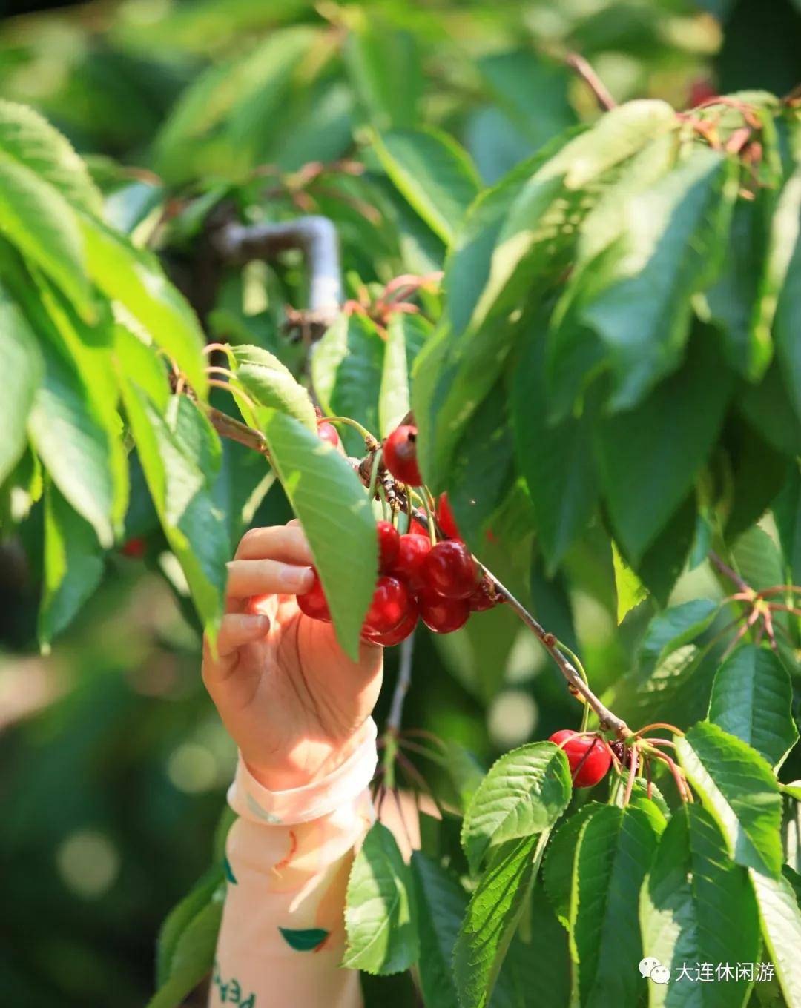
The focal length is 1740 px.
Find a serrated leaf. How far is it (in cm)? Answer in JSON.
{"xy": [328, 518], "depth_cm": 62.8}
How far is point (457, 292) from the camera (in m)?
0.610
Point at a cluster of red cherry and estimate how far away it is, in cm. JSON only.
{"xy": [413, 565], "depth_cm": 69.6}
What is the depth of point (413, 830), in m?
0.885
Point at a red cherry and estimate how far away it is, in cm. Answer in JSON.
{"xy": [584, 756], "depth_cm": 74.0}
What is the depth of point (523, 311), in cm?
61.2
